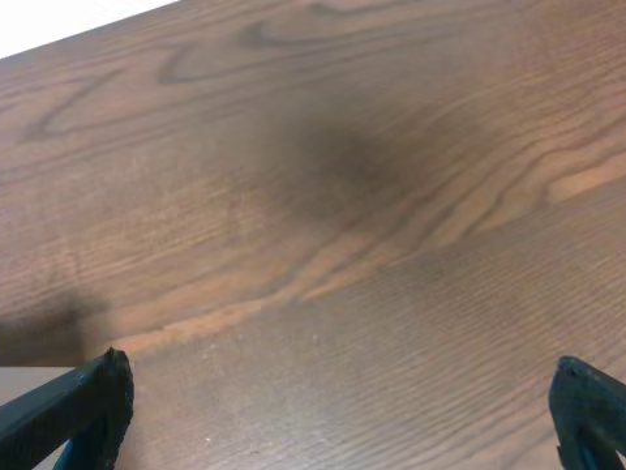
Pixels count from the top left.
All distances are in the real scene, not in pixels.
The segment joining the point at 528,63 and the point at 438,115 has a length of 4.2 inches.
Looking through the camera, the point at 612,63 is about 15.0 inches away.
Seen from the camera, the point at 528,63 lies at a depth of 15.3 inches.
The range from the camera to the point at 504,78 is 15.2 inches.
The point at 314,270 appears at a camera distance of 13.7 inches.
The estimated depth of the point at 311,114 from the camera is 15.5 inches.
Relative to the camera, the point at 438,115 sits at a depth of 15.0 inches.
